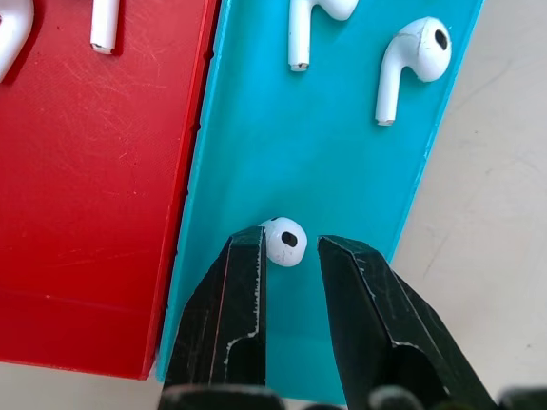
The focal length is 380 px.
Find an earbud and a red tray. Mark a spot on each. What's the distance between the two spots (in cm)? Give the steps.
Earbud: at (420, 48), depth ~ 10.7 cm
Red tray: at (79, 143), depth ~ 11.3 cm
Offset across the image ~ 10.4 cm
Depth offset = 11.3 - 10.7 = 0.6 cm
Distance = sqrt(offset across the image**2 + depth offset**2) = sqrt(10.4**2 + 0.6**2) = 10.4 cm
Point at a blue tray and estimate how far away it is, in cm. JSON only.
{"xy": [293, 146], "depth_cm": 11.9}
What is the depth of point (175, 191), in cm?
10.5
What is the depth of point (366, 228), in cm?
12.8
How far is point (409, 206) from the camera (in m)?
0.13
